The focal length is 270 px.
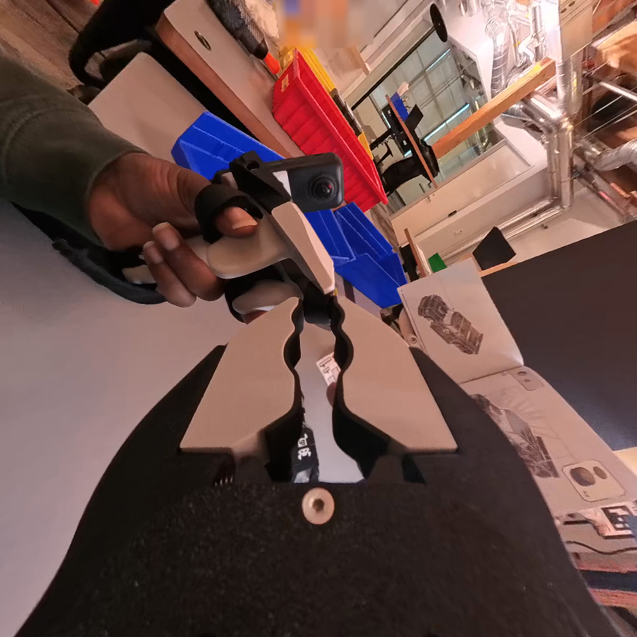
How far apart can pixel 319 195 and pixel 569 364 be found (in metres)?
0.422

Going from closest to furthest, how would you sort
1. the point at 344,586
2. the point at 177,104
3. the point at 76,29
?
the point at 344,586, the point at 177,104, the point at 76,29

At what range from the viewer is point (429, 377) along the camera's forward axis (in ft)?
0.268

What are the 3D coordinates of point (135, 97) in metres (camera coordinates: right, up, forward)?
(-0.281, 0.340, 0.410)

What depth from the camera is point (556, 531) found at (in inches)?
1.95

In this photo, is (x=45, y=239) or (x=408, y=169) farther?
(x=408, y=169)

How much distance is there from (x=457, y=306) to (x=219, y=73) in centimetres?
63.2

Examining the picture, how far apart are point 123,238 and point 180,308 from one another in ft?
0.490

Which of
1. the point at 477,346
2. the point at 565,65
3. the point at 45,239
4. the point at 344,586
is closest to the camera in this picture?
the point at 344,586

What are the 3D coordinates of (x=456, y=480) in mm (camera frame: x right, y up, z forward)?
(29, -34, 57)

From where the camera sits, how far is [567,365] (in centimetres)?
38.2

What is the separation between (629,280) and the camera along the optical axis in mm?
380

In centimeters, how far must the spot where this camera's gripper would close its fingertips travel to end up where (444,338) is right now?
35.9

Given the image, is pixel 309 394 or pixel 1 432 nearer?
pixel 1 432

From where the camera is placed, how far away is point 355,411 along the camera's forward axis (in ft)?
0.235

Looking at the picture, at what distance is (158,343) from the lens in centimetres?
28.4

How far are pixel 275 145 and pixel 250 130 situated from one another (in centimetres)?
6.2

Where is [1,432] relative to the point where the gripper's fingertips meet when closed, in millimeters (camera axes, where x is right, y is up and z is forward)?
(-213, -85, 36)

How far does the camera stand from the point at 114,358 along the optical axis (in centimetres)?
24.8

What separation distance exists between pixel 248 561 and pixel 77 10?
2449mm

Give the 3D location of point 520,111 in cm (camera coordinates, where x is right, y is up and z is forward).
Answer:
(301.3, 309.2, 399.5)

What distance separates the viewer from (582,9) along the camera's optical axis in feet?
8.375

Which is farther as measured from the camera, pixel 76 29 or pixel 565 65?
pixel 565 65

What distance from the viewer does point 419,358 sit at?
0.293ft

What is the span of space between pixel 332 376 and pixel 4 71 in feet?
1.551

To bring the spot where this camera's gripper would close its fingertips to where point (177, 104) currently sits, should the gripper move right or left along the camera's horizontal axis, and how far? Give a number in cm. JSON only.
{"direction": "left", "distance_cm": 25.6}

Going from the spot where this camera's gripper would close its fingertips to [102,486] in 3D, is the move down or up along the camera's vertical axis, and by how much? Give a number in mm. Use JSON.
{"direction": "down", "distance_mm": 44}
